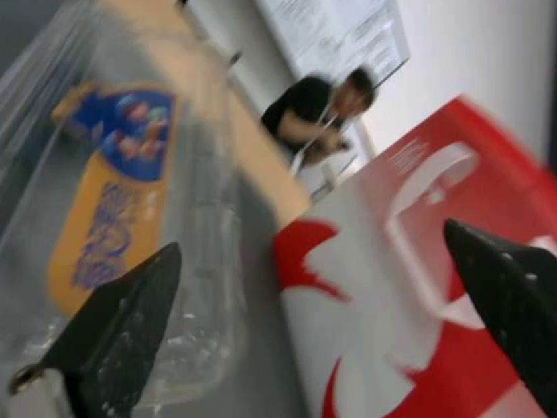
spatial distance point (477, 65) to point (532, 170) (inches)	134.4
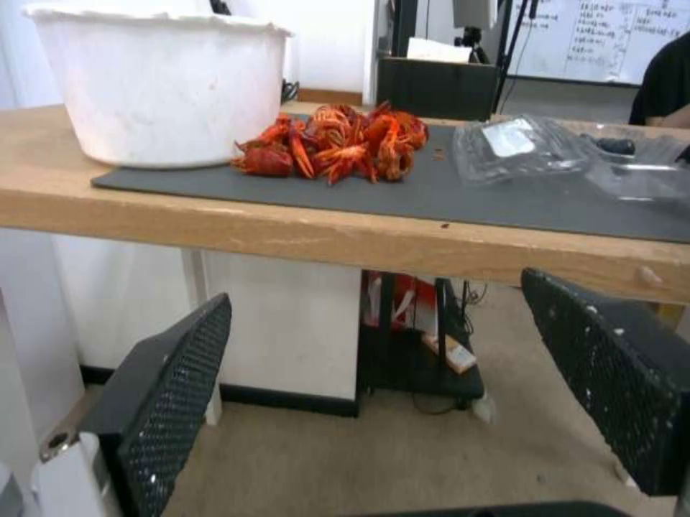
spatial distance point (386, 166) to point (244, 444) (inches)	37.7
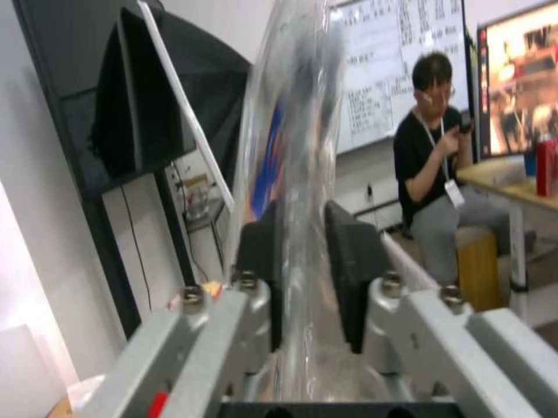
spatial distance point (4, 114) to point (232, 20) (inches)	79.5
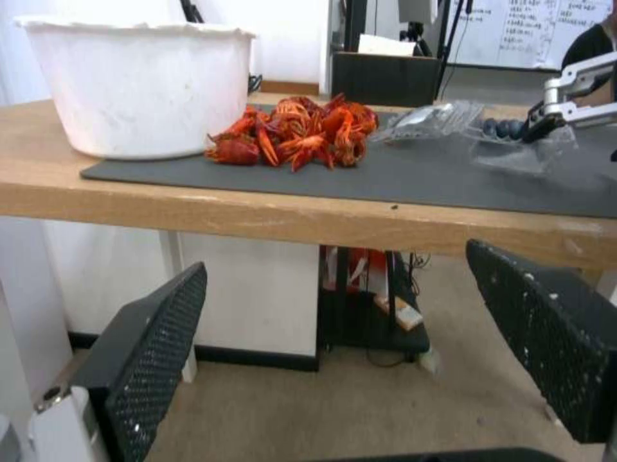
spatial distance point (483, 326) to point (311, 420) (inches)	34.3
